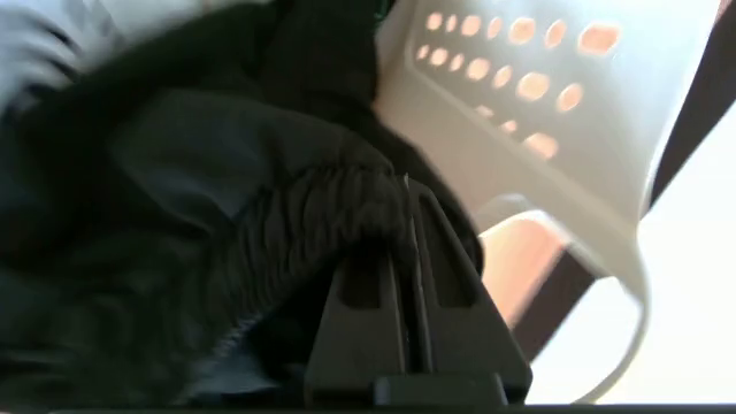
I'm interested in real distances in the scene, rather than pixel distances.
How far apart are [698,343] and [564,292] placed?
7.96 inches

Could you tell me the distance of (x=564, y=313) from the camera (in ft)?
2.165

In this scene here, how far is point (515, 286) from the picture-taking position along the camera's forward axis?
69.7 centimetres

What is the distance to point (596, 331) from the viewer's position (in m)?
0.607

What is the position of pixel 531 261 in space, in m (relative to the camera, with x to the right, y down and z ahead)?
(0.295, 0.097, 0.680)

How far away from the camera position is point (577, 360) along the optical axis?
0.618 m

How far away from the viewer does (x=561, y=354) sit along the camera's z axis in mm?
646

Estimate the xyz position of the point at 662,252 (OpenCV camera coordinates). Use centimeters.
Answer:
(43.3, 6.5, 55.0)

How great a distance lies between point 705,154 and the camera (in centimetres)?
54.0

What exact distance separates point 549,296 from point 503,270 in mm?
105

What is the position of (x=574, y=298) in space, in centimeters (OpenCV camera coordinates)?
(35.6, 15.7, 65.0)

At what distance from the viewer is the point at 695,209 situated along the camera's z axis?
1.740 feet

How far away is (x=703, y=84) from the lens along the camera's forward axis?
56.2 cm

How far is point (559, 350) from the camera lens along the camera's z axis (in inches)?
25.68

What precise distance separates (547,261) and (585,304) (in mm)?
92
